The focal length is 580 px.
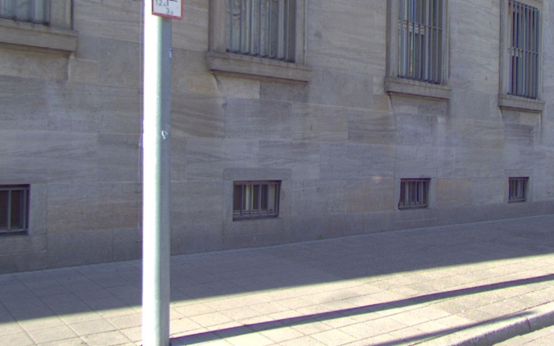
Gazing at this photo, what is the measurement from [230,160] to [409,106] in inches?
146

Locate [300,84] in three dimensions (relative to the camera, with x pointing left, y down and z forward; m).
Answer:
(-0.37, -1.26, 8.60)

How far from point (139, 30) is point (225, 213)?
251 centimetres

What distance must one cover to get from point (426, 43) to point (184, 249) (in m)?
5.53

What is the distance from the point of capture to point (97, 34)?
6891 millimetres

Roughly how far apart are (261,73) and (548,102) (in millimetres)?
7799

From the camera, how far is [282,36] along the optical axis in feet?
28.7

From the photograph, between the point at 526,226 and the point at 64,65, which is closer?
the point at 64,65

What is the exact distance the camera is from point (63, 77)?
669 cm

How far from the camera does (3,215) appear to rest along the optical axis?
6.54 metres

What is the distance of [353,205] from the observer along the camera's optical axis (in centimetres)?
929

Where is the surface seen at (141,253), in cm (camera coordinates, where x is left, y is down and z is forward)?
(162, 93, 724)

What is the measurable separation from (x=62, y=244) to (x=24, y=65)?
1919 mm

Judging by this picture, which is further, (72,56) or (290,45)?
(290,45)

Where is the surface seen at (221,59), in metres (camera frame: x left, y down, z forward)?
(0.71, -1.44, 7.72)

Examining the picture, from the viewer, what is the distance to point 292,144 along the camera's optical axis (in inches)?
336

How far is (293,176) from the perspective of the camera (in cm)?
854

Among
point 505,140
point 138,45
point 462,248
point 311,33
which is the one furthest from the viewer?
point 505,140

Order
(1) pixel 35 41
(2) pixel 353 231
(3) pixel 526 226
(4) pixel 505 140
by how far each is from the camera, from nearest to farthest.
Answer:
(1) pixel 35 41
(2) pixel 353 231
(3) pixel 526 226
(4) pixel 505 140

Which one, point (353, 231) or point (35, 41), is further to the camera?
point (353, 231)

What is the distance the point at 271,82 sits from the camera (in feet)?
27.2

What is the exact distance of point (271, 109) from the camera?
8.28 metres

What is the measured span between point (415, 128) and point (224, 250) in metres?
4.28
